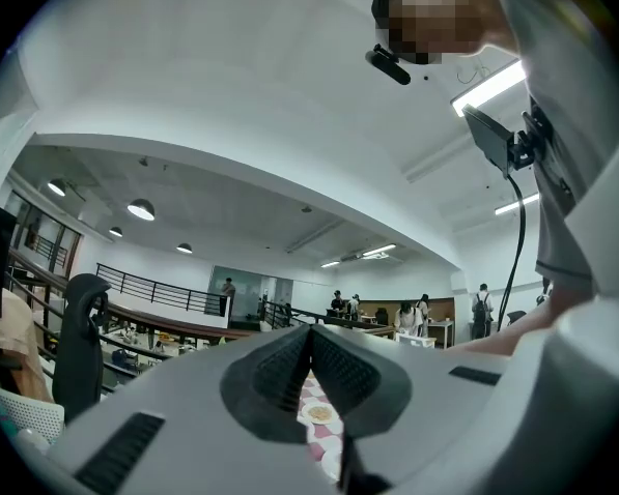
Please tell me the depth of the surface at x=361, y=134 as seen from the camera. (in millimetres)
~2055 mm.
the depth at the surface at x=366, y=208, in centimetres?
~164.2 cm.
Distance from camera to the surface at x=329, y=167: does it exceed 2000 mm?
No.
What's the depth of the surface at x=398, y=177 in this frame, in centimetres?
~235.2 cm.
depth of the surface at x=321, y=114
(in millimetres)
~1774 mm.
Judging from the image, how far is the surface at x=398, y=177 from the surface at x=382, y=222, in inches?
~51.2 in.
